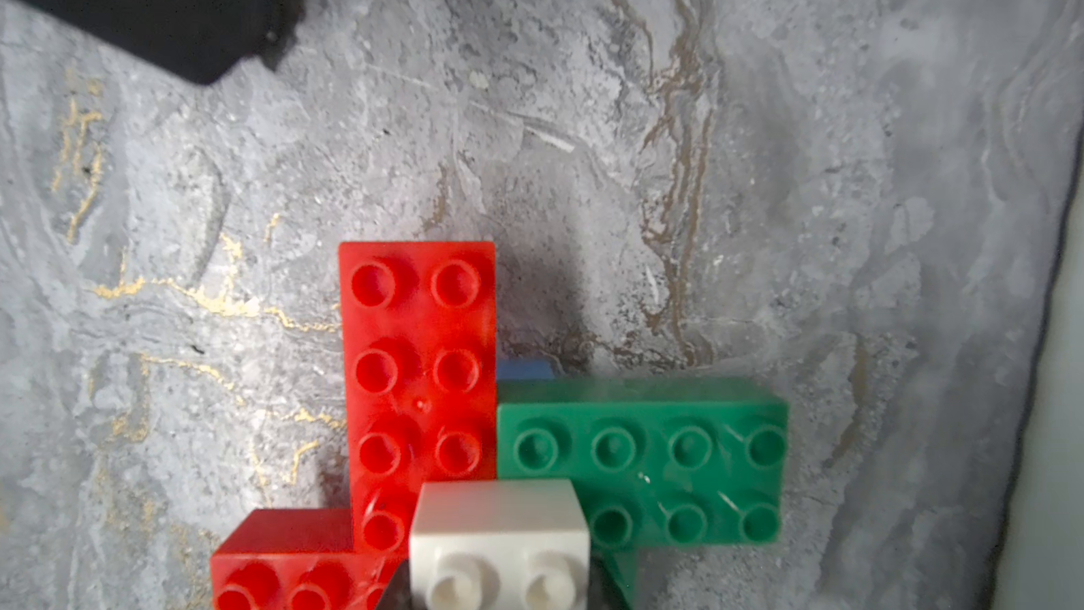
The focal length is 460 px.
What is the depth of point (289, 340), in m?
0.119
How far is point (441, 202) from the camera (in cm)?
11.4
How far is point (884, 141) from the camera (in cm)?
11.4
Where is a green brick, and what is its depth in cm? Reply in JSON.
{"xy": [668, 449], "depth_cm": 9.5}
